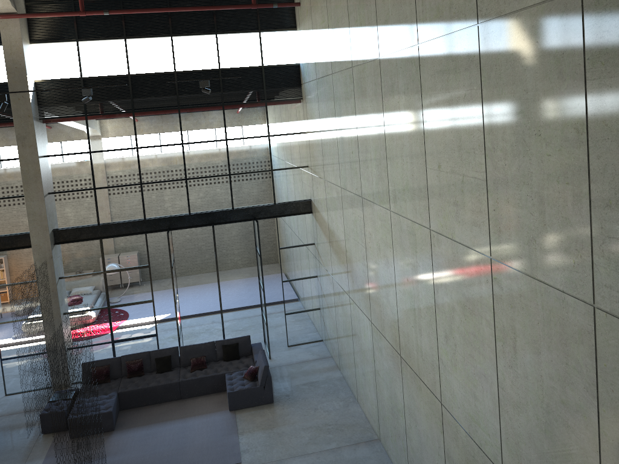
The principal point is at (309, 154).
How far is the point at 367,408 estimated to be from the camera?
10375mm

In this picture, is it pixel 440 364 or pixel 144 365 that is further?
pixel 144 365

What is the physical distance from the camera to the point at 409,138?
6994 millimetres

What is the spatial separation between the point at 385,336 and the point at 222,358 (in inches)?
212

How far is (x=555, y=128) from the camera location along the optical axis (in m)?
4.12

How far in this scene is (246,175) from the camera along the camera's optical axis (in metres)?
13.5

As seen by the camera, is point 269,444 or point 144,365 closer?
point 269,444

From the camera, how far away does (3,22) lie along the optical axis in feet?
38.1

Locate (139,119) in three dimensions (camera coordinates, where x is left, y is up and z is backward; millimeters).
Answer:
(4121, 842, -12893)

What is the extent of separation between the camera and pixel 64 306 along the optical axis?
42.0 ft

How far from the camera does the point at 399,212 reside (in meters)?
7.61

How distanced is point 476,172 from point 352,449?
22.1 ft

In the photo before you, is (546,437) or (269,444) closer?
(546,437)

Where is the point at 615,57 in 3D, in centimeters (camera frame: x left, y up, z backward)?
(-200, 63, -347)

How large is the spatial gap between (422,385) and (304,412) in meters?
4.41

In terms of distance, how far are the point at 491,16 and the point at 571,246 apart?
215 cm

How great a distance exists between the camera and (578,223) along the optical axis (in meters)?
3.97

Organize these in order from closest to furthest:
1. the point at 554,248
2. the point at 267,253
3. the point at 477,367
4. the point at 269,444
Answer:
1. the point at 554,248
2. the point at 477,367
3. the point at 269,444
4. the point at 267,253

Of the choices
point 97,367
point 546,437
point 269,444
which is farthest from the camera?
point 97,367

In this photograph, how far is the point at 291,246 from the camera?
1386cm

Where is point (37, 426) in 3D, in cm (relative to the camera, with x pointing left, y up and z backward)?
(575, -575, -1120)

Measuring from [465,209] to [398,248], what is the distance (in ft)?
7.59

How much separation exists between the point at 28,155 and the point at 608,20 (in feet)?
39.3
